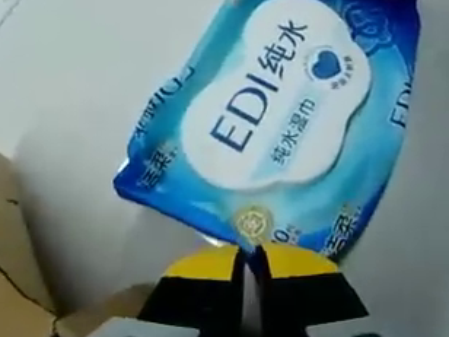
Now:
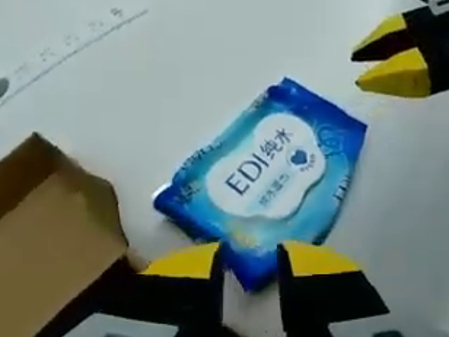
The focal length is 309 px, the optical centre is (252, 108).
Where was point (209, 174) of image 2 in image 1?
[184, 124]
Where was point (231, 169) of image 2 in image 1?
[217, 111]
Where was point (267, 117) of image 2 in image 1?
[260, 7]
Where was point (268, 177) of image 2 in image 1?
[281, 110]
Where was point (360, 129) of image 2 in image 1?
[409, 2]
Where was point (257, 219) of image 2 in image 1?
[273, 188]
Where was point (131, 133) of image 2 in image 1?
[84, 84]
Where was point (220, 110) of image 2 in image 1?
[195, 13]
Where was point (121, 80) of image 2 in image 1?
[64, 18]
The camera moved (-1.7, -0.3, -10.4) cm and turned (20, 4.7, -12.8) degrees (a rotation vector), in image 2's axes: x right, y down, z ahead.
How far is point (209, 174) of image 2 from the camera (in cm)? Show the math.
In image 1: (184, 124)
Lens distortion: small
Without the rotation = (184, 124) rotated by (-20, -4.7, 12.8) degrees = (136, 219)
Shift in x = 136 - 209 = -73 px
Pixels from centre = 136 - 252 = -116 px
Depth = (focal length * move right - pixels from centre * move ahead) / shift = (309 * (-1.7) - (-116) * (-10.4)) / (-73) = (-525.3 - 1206.4) / (-73) = -1731.7 / (-73) = 23.7 cm
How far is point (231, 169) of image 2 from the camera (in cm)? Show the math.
In image 1: (217, 111)
Lens distortion: small
Without the rotation = (217, 111) rotated by (-20, -4.7, 12.8) degrees = (175, 212)
Shift in x = 175 - 231 = -56 px
Pixels from centre = 175 - 252 = -77 px
Depth = (focal length * move right - pixels from centre * move ahead) / shift = (309 * (-1.7) - (-77) * (-10.4)) / (-56) = (-525.3 - 800.8) / (-56) = -1326.1 / (-56) = 23.7 cm
